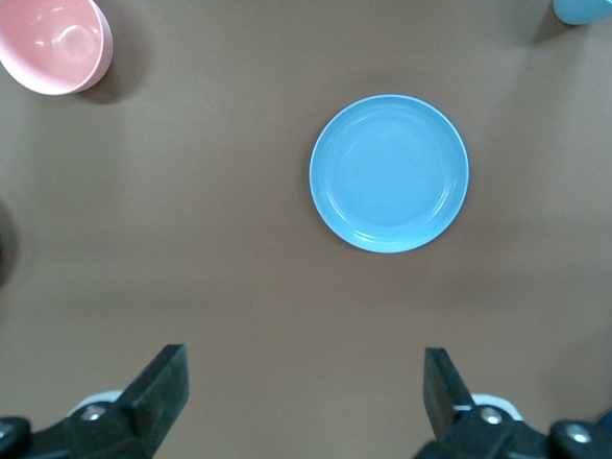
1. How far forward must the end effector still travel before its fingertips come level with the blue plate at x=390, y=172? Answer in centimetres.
37.1 cm.
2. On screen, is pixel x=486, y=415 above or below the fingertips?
Below.
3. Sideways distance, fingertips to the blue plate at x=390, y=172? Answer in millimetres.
Right by 85 mm.
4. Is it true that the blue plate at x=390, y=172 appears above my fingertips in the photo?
Yes.
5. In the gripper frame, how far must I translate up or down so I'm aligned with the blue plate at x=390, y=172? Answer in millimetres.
Up by 66 mm.
